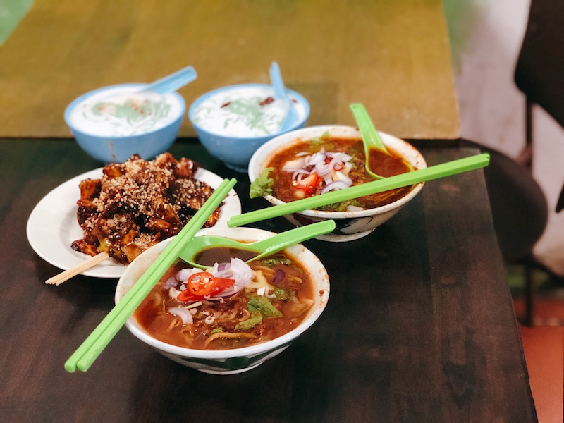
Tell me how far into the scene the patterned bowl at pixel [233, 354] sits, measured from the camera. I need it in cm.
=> 56.7 cm
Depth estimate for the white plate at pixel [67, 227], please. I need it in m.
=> 0.760 m
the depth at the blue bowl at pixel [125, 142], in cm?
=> 82.7 cm
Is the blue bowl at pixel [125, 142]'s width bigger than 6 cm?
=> yep
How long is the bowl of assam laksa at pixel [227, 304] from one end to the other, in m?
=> 0.158 m
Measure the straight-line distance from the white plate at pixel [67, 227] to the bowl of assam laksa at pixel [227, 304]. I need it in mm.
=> 214 mm
